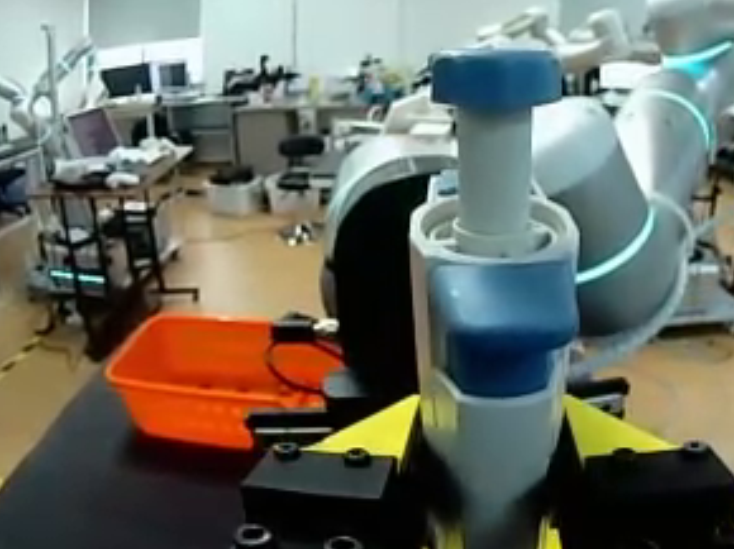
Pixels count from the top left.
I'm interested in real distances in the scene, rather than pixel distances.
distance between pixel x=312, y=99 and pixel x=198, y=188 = 1.29 m.
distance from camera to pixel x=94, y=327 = 2.17 m.
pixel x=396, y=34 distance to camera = 4.79 m.
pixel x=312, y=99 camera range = 4.21 m.
